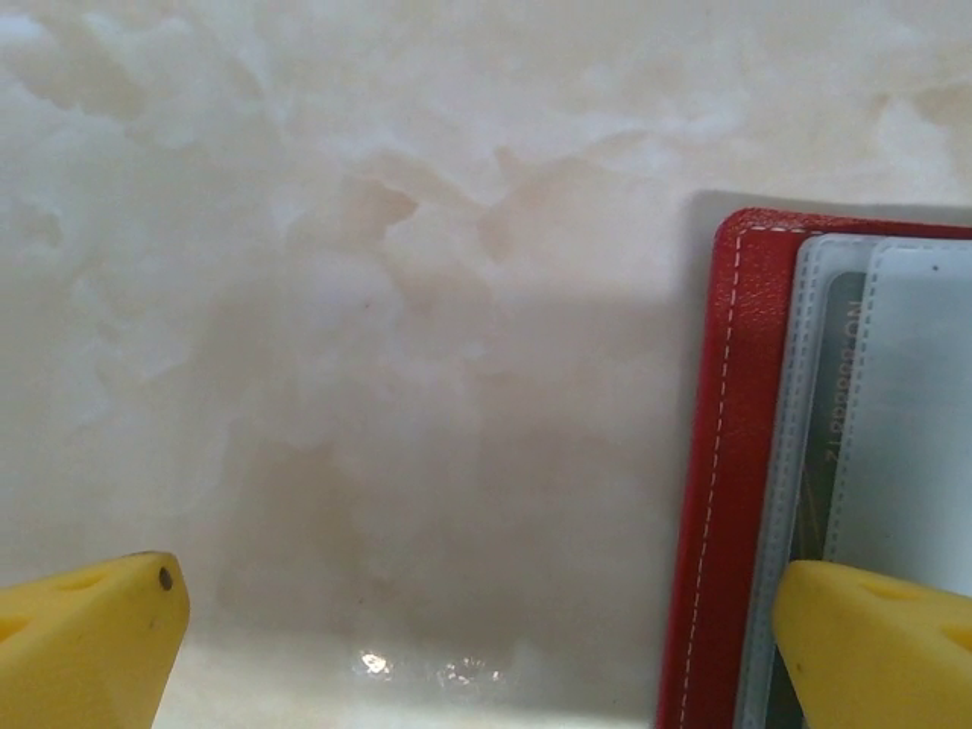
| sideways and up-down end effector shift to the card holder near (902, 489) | 2.7 inches to the right, then 0.5 inches up |
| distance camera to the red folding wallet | 3.9 inches |
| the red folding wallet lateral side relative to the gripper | right |
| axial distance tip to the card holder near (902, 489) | 0.3 inches |
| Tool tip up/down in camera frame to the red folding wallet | up |
